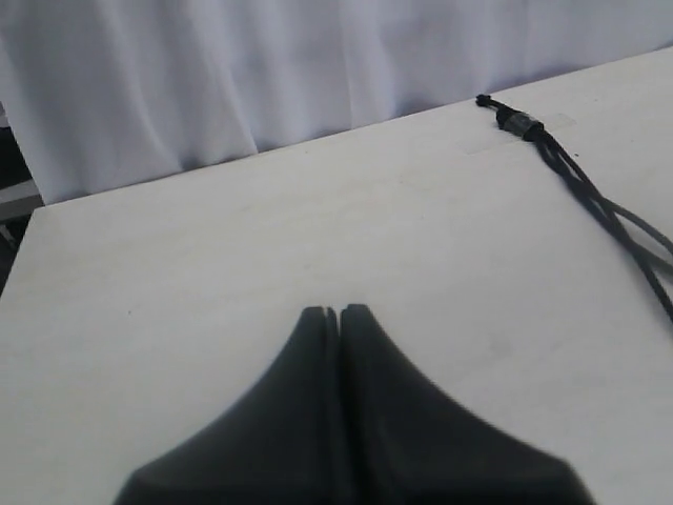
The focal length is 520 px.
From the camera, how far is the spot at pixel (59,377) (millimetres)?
Around 409 millimetres.
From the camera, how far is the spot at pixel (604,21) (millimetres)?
Around 699 millimetres.
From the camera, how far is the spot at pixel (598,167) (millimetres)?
Around 527 millimetres.
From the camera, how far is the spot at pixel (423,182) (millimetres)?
Around 555 millimetres.
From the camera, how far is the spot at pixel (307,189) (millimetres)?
Around 578 millimetres.
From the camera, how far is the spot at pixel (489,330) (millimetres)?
Around 382 millimetres.
